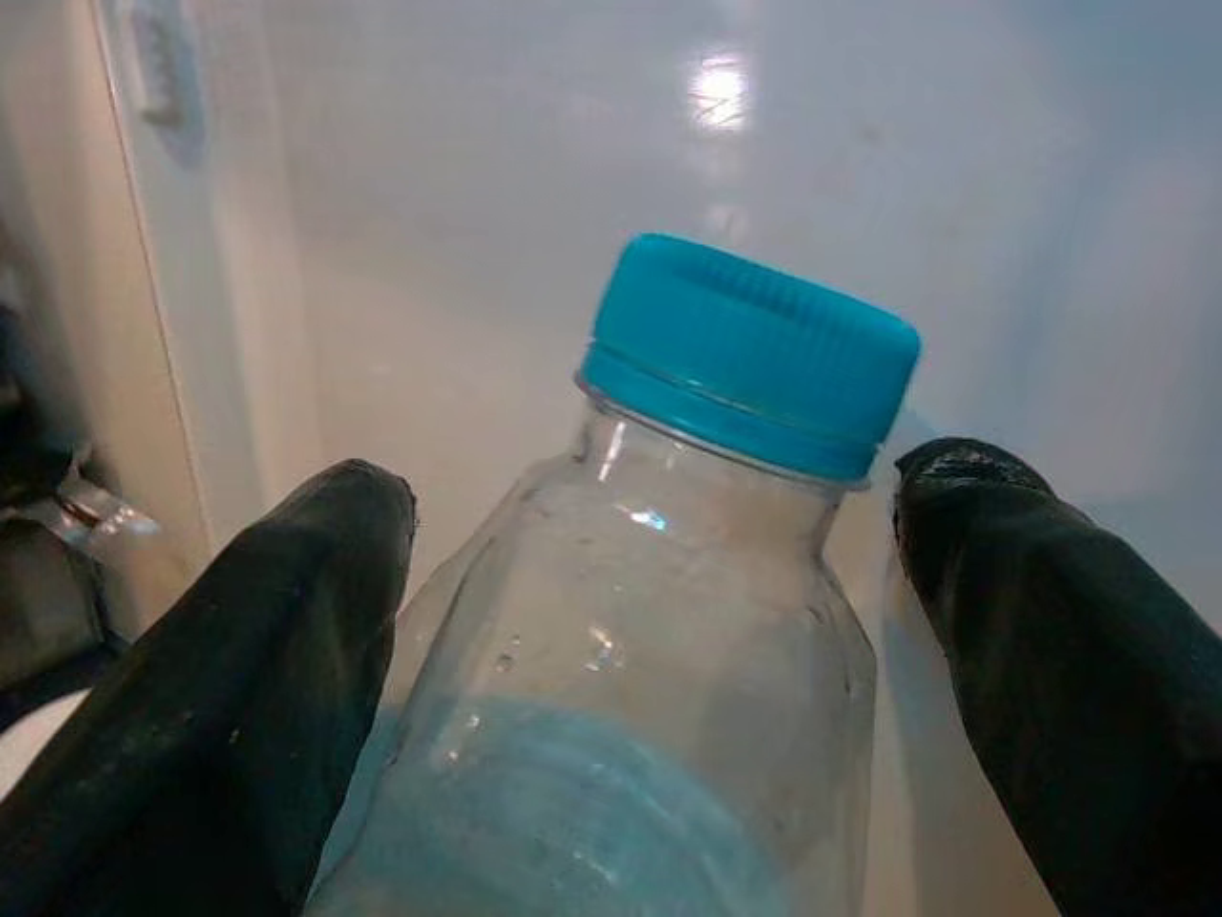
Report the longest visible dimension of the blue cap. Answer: Approximately 3.3 cm
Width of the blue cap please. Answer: Approximately 1.9 cm
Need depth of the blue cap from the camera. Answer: Approximately 7.4 cm
